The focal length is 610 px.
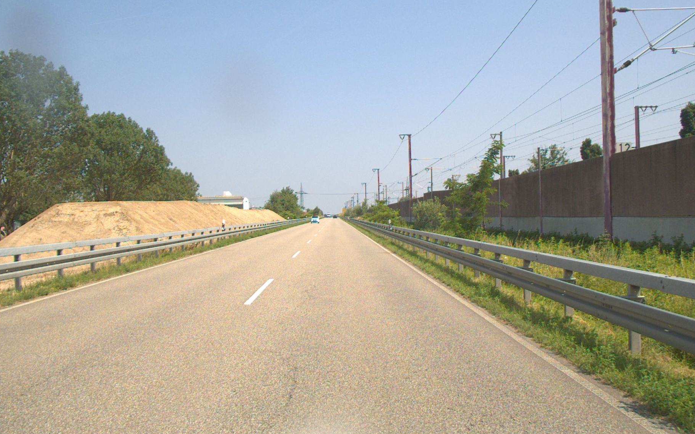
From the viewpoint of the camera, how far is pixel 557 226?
93.0ft

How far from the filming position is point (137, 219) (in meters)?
31.9

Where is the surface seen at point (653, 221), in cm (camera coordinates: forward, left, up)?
(1976, -985, -12)

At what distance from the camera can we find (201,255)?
2402 cm

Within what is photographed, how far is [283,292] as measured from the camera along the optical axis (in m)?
12.1

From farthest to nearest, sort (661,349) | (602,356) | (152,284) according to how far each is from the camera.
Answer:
(152,284)
(661,349)
(602,356)

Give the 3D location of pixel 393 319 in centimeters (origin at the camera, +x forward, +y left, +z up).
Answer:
(906, -68, -144)

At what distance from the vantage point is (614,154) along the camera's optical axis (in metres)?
22.5

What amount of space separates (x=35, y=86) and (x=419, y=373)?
118 ft

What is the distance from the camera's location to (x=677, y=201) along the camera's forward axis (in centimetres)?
1844

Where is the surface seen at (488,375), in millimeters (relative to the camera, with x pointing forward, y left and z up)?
(6062, -1391, -1489)

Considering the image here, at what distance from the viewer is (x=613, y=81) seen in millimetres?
22726

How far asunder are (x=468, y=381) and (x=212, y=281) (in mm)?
9299

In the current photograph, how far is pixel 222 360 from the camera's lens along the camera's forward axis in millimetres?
6464

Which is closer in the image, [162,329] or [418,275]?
[162,329]

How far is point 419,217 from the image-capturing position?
132 ft

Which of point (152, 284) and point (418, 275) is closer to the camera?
point (152, 284)

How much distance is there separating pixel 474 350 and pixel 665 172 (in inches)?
584

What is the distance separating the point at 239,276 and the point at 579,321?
29.5ft

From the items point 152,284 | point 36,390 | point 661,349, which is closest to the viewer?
point 36,390

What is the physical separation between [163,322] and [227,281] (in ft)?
18.2

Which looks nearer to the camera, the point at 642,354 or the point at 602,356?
the point at 602,356

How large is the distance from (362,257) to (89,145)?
25791 millimetres
